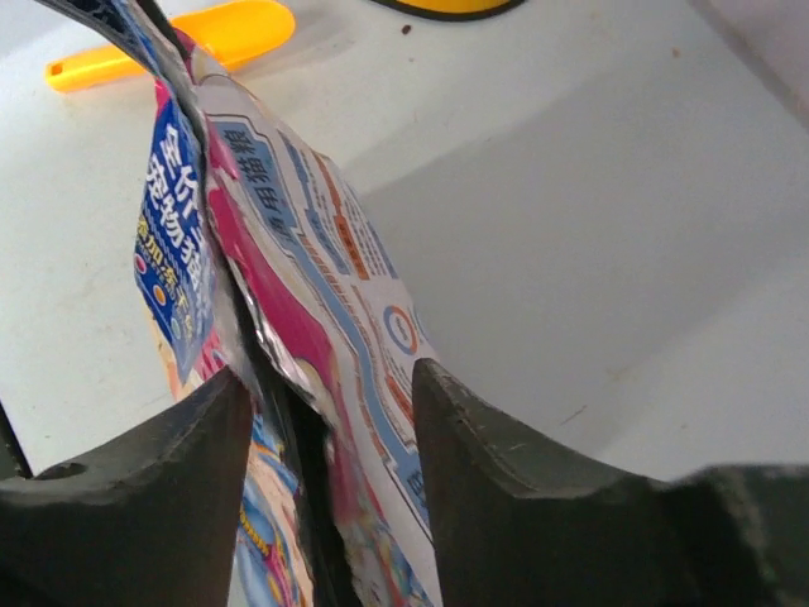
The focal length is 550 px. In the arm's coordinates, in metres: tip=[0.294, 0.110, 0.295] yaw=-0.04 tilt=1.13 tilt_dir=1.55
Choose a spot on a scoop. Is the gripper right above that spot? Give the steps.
Scoop: at (240, 28)
Spot straight below the gripper: (330, 369)
Gap right in the image ≈ -0.086 m
Gap up in the image ≈ 0.311 m
Image right, in the arm's axes = (cos(yaw), sin(yaw)) = (cos(-0.04), sin(-0.04)) = (0.999, -0.040)
Image up, in the arm's axes = (-sin(yaw), cos(yaw)) = (0.040, 0.999)
Move = gap right · image right + gap up · image up = -0.086 · (0.999, -0.040) + 0.311 · (0.040, 0.999) = (-0.073, 0.314) m
New position = tip + move = (0.294, 0.110) + (-0.073, 0.314) = (0.221, 0.424) m
Distance to move = √((-0.073)² + 0.314²) = 0.322 m
Lined up (within 0.02 m)? 0.322 ≥ 0.02, so no
